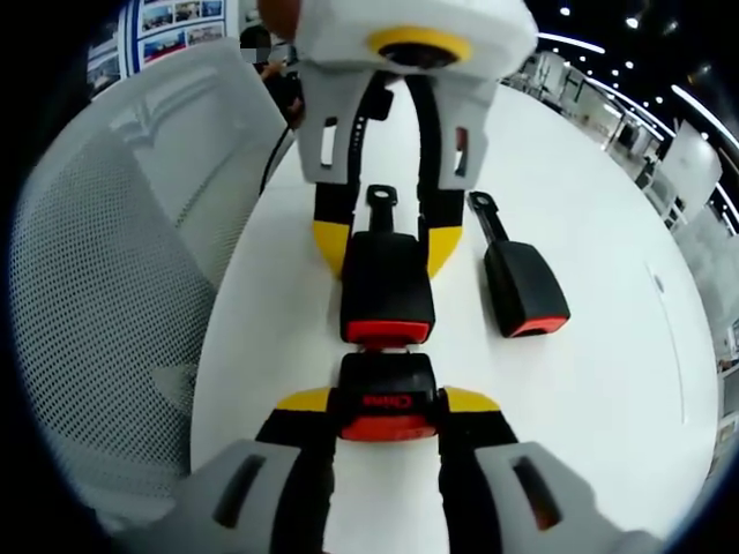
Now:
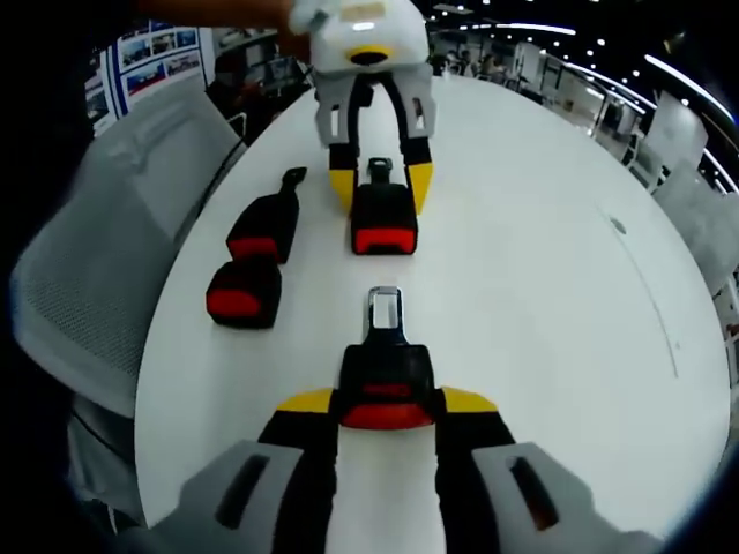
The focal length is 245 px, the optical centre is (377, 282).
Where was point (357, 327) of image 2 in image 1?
hidden
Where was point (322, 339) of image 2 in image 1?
hidden
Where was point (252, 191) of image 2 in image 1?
hidden
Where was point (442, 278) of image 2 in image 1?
[564, 361]
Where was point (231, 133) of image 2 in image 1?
[277, 114]
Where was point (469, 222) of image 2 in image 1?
[574, 290]
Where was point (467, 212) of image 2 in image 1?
[570, 278]
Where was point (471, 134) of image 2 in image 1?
[543, 165]
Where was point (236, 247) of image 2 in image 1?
[353, 327]
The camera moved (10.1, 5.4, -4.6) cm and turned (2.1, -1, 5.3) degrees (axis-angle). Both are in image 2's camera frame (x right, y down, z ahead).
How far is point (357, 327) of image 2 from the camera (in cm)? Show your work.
Match in image 1: hidden, so can't triangulate
Depth ≈ 15.8 cm
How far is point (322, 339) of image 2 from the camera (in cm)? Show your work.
Match in image 1: hidden, so can't triangulate
Depth ≈ 15.3 cm
